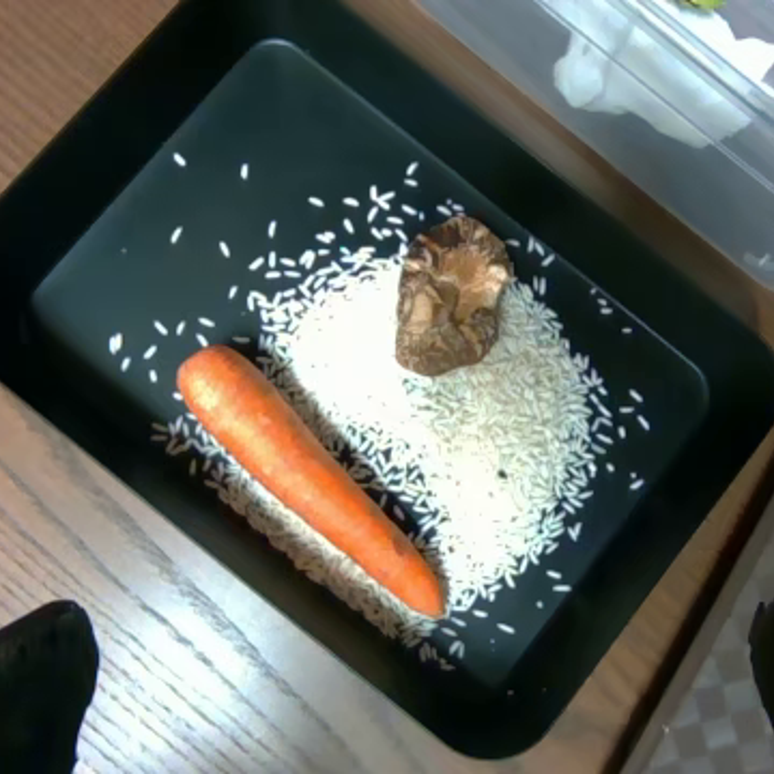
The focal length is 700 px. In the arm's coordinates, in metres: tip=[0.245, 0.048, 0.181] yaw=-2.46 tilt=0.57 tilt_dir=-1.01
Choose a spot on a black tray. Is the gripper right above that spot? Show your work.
Black tray: pixel (261, 84)
Spot straight below the gripper: (386, 524)
Offset right in the image ≈ -0.056 m
Offset up in the image ≈ 0.182 m
Image right, in the arm's axes = (cos(yaw), sin(yaw)) = (cos(-2.46), sin(-2.46)) = (-0.777, -0.630)
Image up, in the arm's axes = (-sin(yaw), cos(yaw)) = (0.630, -0.777)
Move = offset right · image right + offset up · image up = -0.056 · (-0.777, -0.630) + 0.182 · (0.630, -0.777) = (0.158, -0.106) m
New position = tip + move = (0.245, 0.048) + (0.158, -0.106) = (0.403, -0.058) m
Length of the move = √(0.158² + (-0.106)²) = 0.190 m
Lined up (within 0.02 m)? 0.190 ≥ 0.02, so no
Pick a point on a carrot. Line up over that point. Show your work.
Carrot: pixel (237, 405)
Spot straight below the gripper: (386, 524)
Offset right in the image ≈ -0.055 m
Offset up in the image ≈ 0.043 m
Image right, in the arm's axes = (cos(yaw), sin(yaw)) = (cos(-2.46), sin(-2.46)) = (-0.777, -0.630)
Image up, in the arm's axes = (-sin(yaw), cos(yaw)) = (0.630, -0.777)
Move = offset right · image right + offset up · image up = -0.055 · (-0.777, -0.630) + 0.043 · (0.630, -0.777) = (0.070, 0.001) m
New position = tip + move = (0.245, 0.048) + (0.070, 0.001) = (0.315, 0.049) m
Length of the move = √(0.070² + 0.001²) = 0.070 m
Lined up before moving (within 0.02 m)? 0.070 ≥ 0.02, so no
